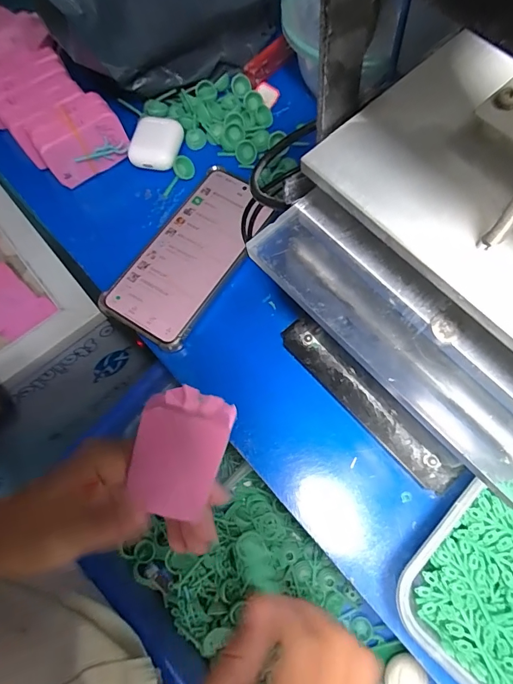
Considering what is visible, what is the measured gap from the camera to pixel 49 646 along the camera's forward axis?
0.27 m

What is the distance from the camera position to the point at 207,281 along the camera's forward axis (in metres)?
0.33

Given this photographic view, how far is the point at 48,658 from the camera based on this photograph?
26.1 cm

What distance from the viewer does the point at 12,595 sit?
283 mm

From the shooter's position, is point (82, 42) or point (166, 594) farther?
point (166, 594)

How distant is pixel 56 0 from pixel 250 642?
398 millimetres

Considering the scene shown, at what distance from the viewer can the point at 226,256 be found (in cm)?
33.1

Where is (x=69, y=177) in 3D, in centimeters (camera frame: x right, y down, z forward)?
(-16.3, -14.4, 38.0)

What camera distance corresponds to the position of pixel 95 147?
14.63 inches

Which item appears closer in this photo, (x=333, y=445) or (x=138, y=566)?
(x=333, y=445)

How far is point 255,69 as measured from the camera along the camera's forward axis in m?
0.41

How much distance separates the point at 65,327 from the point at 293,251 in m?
0.39

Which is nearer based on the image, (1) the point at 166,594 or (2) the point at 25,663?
(2) the point at 25,663

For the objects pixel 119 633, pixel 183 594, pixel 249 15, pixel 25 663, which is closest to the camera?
pixel 25 663

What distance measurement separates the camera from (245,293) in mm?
338

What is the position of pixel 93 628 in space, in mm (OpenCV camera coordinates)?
(-122, 218, 303)

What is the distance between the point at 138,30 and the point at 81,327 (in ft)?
0.99

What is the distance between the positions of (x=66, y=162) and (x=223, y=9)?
190 mm

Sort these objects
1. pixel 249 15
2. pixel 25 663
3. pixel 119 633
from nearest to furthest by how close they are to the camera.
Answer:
pixel 25 663
pixel 119 633
pixel 249 15

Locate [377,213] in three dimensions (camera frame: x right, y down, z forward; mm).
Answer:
(40, -41, 133)

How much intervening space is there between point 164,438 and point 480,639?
19.5cm

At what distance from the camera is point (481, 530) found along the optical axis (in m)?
0.22

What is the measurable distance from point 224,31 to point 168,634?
558 millimetres
